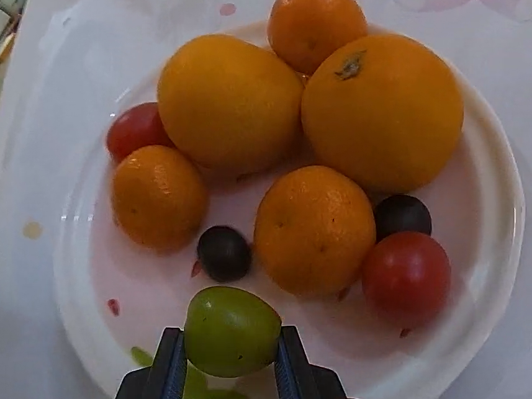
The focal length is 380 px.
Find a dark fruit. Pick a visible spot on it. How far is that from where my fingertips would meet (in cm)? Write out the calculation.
Where the fingertips would meet: pixel (233, 347), depth: about 12.9 cm
Dark fruit: pixel (222, 251), depth: about 15.2 cm
Forward = object depth - fingertip depth = 15.2 - 12.9 = 2.3 cm
Right of the fingertips: about -0.4 cm
Down from the fingertips: about -3.3 cm
Distance = sqrt(forward^2 + right^2 + down^2) = sqrt(2.3^2 + (-0.4)^2 + (-3.3)^2) = 4.0 cm
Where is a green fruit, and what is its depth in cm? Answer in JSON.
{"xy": [229, 332], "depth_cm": 11.4}
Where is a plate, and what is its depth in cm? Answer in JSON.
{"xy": [119, 293], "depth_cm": 16.6}
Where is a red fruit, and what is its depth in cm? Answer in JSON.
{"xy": [408, 270], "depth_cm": 10.4}
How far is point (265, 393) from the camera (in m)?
0.13
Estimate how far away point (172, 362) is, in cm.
10.3
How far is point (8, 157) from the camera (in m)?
0.22
